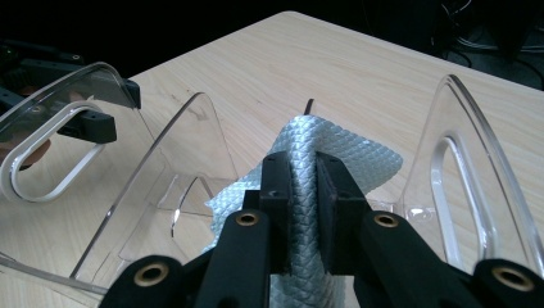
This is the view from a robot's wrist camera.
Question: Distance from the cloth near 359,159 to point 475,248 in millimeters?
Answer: about 184 mm

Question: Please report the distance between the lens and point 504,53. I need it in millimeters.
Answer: about 1387 mm

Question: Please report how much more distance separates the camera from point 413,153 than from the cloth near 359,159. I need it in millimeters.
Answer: about 185 mm

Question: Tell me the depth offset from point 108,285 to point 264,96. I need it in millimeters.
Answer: about 167 mm

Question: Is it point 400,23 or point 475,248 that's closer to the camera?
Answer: point 475,248

